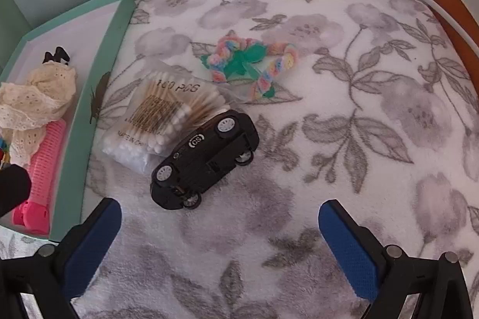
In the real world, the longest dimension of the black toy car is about 0.075 metres.
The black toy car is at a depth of 0.136 metres.
